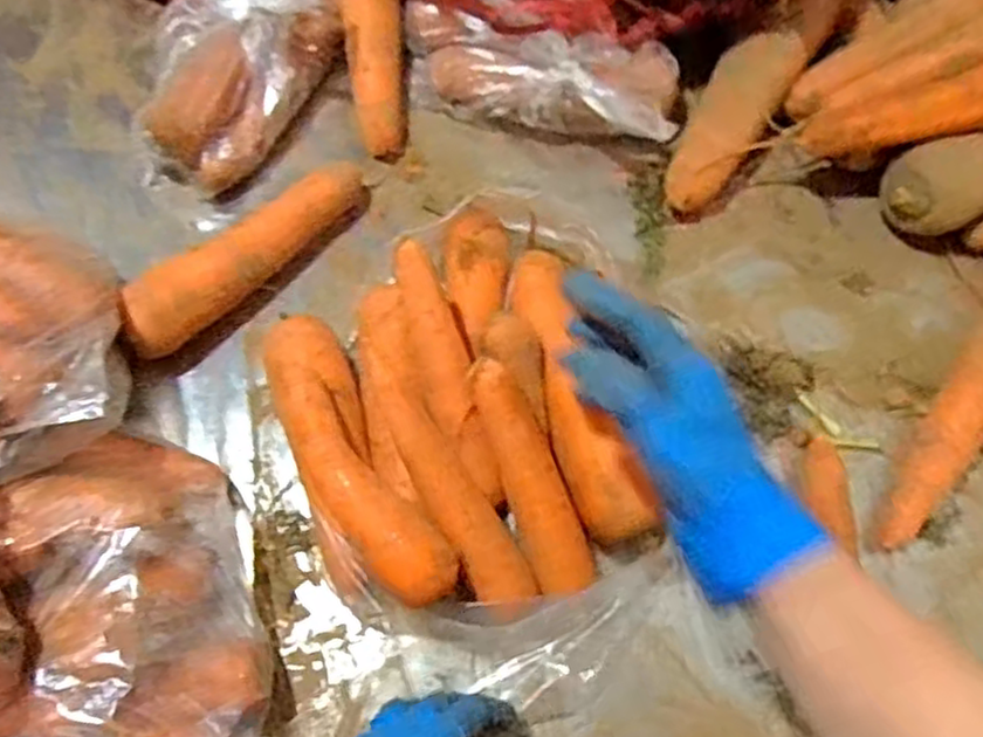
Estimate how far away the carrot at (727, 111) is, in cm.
62.9
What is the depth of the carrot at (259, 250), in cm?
59.0
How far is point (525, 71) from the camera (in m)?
0.59
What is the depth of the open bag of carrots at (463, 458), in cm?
51.9
